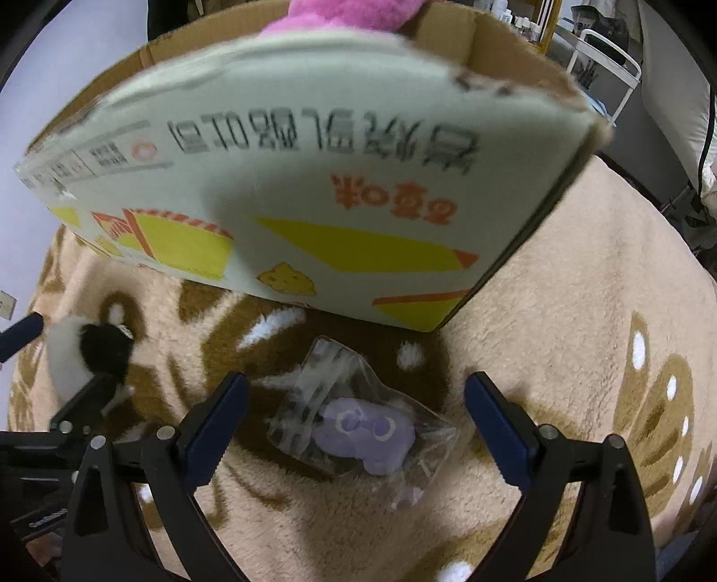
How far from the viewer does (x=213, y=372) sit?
121 mm

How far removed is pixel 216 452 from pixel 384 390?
2.92 inches

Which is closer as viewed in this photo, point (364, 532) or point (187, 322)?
point (364, 532)

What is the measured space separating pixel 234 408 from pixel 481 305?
12.2 centimetres

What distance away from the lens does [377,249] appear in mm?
67

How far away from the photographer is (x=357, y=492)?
0.10 m

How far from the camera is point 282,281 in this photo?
0.329 ft

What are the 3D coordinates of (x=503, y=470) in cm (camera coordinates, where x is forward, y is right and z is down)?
(6.8, 4.8, 5.7)

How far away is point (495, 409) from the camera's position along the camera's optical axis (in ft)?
0.27

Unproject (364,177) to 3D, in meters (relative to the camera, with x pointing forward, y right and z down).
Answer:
(0.045, 0.001, -0.021)

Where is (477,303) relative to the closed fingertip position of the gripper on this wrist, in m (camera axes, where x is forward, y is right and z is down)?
(0.001, 0.059, -0.033)

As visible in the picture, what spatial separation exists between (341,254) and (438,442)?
0.311 feet

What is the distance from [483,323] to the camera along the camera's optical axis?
126 mm

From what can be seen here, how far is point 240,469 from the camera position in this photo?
0.11 meters

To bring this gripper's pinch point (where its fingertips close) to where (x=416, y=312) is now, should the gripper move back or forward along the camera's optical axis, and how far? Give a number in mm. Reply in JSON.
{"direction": "back", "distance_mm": 27}

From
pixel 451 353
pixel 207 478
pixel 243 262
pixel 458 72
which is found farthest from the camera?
pixel 451 353

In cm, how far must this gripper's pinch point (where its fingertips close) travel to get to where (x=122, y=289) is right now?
16.3

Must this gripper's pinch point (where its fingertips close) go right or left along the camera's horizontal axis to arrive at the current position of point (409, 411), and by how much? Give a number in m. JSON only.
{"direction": "right", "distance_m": 0.021}

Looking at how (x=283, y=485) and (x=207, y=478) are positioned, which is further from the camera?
(x=283, y=485)

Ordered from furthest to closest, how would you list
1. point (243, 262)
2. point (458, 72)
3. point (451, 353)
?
1. point (451, 353)
2. point (243, 262)
3. point (458, 72)

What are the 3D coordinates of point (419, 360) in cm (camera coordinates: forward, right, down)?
(12.2, 2.9, 2.9)

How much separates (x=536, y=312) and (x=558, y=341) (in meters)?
0.02

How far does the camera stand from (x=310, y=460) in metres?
0.11

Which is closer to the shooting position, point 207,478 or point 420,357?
point 207,478

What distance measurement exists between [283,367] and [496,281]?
0.12m

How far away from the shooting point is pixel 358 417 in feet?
0.34

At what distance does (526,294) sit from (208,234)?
0.15 meters
